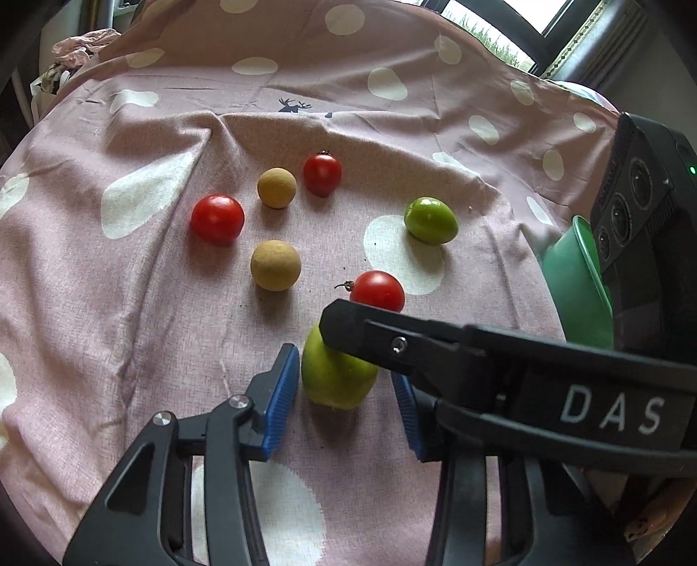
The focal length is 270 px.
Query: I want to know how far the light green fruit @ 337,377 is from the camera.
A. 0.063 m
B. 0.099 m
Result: B. 0.099 m
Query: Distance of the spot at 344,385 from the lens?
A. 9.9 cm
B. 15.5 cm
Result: A. 9.9 cm
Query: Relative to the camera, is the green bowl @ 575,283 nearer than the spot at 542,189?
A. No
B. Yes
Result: B. Yes
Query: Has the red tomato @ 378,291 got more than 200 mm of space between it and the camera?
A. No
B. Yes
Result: A. No
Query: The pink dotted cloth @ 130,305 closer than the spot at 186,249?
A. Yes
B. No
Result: A. Yes
